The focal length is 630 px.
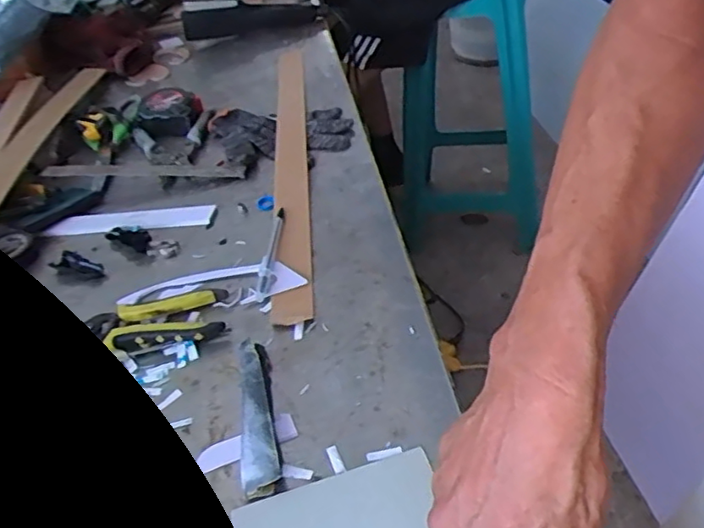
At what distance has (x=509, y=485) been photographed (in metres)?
0.28

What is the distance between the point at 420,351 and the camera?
1.699ft

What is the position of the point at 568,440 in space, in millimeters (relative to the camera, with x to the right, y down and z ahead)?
(90, 74, 264)

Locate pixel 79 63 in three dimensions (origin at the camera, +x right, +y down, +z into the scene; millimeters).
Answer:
(-471, -347, 1091)

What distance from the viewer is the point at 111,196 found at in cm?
78.0

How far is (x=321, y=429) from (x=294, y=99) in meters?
0.57

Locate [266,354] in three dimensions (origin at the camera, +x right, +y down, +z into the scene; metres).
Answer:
(-0.071, 0.075, 0.527)

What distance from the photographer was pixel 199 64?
107.7cm

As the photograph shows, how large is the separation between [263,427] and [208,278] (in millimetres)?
205

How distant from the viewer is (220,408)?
49.9 cm

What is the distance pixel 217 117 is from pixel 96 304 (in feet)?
1.13

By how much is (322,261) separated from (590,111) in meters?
0.36

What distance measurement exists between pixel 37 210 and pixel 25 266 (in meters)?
0.08

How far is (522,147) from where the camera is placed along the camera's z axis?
174.6 cm

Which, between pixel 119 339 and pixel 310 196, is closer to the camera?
pixel 119 339

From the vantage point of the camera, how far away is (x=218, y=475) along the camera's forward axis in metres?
0.45

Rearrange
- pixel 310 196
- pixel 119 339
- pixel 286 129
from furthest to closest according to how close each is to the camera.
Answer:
pixel 286 129 > pixel 310 196 > pixel 119 339

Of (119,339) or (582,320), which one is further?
(119,339)

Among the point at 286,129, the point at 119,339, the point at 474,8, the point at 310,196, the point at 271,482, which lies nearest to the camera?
the point at 271,482

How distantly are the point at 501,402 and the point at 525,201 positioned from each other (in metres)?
1.64

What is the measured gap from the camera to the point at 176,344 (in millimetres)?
551

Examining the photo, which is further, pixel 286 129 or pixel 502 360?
pixel 286 129

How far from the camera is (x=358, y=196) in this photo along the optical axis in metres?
0.71
